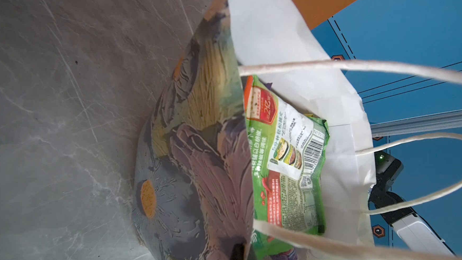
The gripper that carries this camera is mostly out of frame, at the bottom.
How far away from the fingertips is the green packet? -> about 9.3 cm
